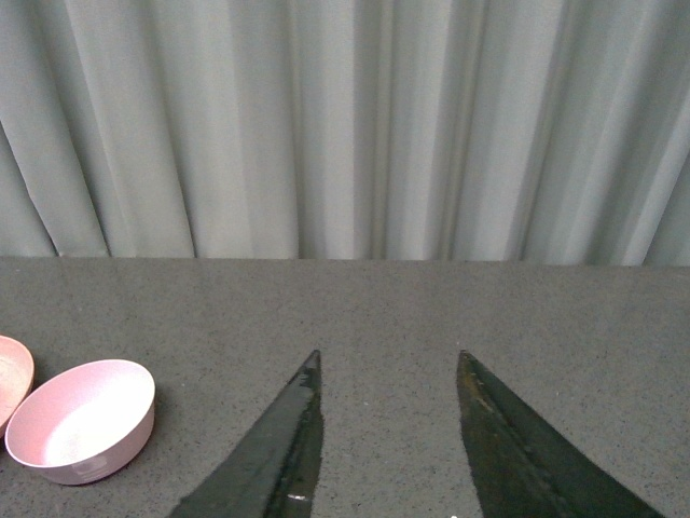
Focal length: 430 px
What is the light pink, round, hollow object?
It is a bowl.
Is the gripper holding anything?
No, there is nothing between its fingers.
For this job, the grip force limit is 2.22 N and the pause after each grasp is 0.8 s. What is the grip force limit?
The grip force limit is 2.22 N.
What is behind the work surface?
A pale grey curtain hangs behind the surface.
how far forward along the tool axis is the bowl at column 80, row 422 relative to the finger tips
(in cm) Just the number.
21.1
